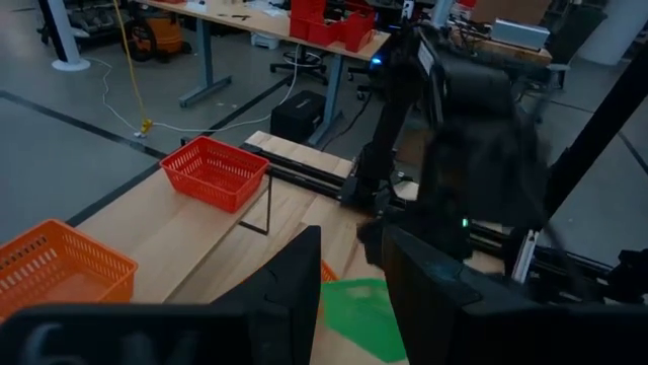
Operator: How far does the camera sit from the surface at <318, 204>? Use feet. Just the number.
Robot: 2.7
Operator: What depth does the camera see the surface at <21, 78> at? Use feet. Just the number.
Robot: 8.9
Operator: Which is further off, the surface at <148, 28> or the surface at <569, 211>?
Robot: surface at <148, 28>
Operator: Give me the range from the camera to the surface at <501, 232>. Use feet. Just the number.
Robot: 2.7
Operator: For this image, is the surface at <259, 302> less than 0.1 ft away from the camera? (yes/no)
Robot: no
Operator: How far does the surface at <319, 56> lie from the point of view of this shot? Use feet. Just the number.
Robot: 12.4
